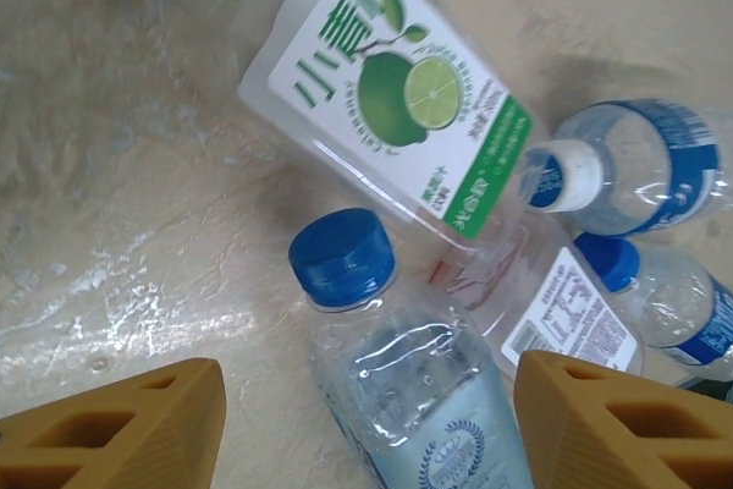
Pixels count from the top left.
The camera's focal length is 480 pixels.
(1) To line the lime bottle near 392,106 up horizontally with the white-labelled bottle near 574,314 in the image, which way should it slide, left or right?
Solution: Right.
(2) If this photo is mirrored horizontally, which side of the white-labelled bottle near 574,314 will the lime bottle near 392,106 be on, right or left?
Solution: Right.
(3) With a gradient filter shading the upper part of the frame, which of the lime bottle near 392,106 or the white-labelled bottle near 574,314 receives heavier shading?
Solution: The lime bottle.
